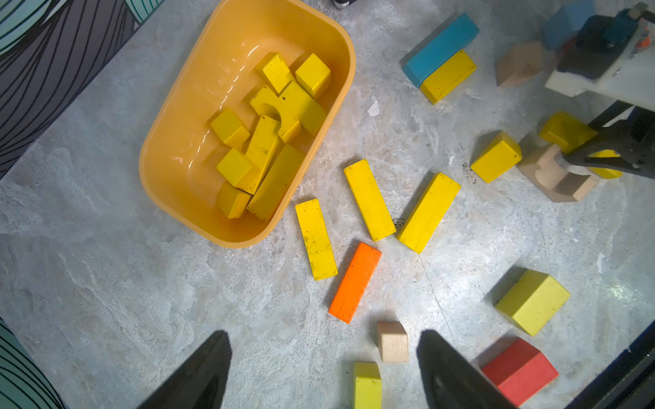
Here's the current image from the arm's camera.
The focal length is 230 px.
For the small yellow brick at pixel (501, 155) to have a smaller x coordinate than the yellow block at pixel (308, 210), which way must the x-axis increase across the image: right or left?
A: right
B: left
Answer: B
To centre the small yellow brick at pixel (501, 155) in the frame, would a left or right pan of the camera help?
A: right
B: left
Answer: A
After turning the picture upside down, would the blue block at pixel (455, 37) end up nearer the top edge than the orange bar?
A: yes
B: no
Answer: B
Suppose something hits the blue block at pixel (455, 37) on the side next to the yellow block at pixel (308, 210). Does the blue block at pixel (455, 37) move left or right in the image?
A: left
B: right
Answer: B
